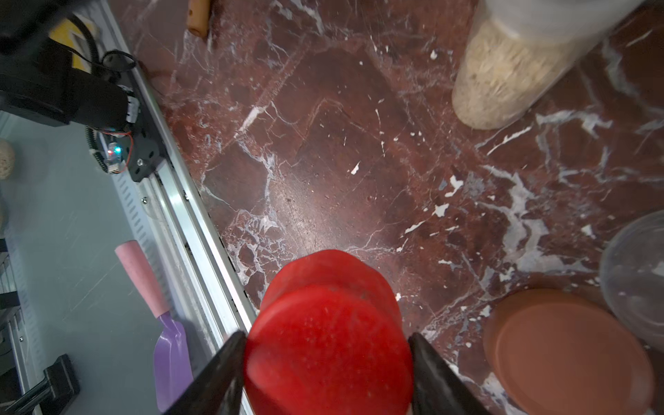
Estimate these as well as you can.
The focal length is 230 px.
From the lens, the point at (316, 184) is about 244 mm away.
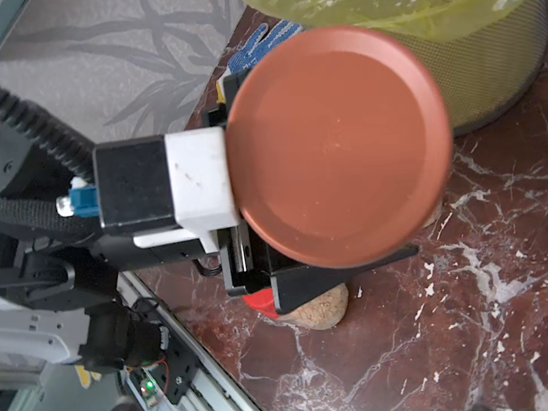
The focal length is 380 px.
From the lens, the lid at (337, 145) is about 133 mm away.
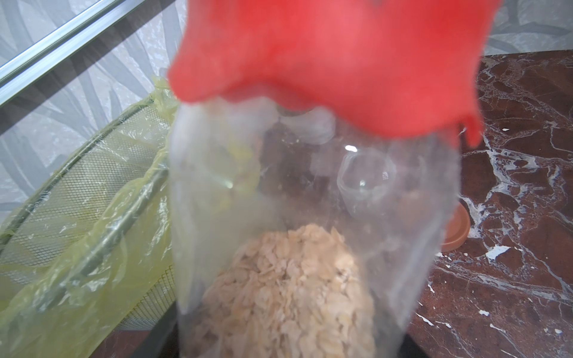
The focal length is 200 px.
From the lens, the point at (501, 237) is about 263 mm away.
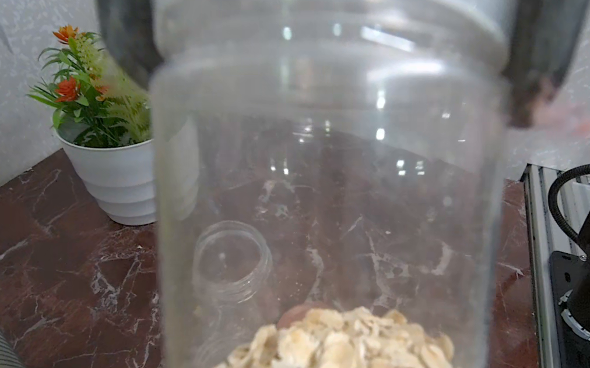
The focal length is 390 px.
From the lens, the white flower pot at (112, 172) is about 457 mm away.
